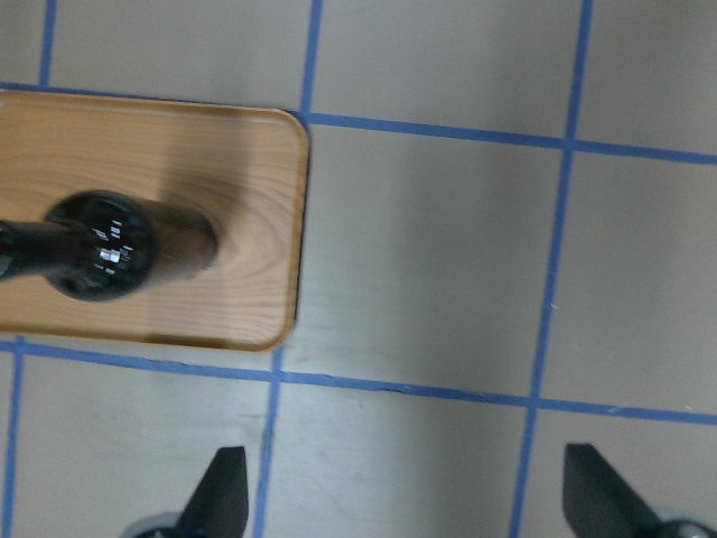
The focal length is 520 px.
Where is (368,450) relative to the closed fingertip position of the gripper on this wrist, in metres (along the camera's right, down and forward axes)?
(-0.008, 0.113, 0.328)

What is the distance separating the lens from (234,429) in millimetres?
488

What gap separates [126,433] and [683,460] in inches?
20.79

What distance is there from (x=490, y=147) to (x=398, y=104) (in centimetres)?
9.2

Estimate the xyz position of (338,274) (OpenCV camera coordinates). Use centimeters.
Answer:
(-2.3, 0.6, 47.9)

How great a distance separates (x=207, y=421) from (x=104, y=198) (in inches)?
9.95

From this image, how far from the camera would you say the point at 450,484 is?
490mm

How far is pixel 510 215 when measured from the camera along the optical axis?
0.475 metres

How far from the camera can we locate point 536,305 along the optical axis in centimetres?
47.9

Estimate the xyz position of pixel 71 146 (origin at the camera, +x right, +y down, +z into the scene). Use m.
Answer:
(-0.267, -0.111, 0.473)

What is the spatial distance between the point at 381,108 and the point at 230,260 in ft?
0.643

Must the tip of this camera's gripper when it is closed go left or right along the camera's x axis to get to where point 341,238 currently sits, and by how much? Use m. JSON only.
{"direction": "left", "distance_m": 0.032}

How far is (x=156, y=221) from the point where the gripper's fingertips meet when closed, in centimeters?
25.7

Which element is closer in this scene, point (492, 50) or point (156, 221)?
point (156, 221)

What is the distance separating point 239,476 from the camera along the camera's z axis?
0.139m

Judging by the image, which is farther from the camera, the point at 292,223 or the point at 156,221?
the point at 292,223

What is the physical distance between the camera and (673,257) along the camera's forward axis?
476 millimetres

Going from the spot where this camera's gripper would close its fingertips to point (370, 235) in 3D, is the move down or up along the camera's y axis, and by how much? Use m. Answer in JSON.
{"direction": "up", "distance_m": 0.088}

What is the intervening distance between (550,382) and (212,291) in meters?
0.325

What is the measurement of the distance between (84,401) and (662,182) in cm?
57.4

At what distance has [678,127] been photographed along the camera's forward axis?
0.469 meters

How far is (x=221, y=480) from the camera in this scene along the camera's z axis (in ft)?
0.415

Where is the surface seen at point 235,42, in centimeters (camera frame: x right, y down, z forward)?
(-11.5, -20.4, 46.8)

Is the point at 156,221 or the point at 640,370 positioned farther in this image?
the point at 640,370

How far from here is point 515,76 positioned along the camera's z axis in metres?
0.468
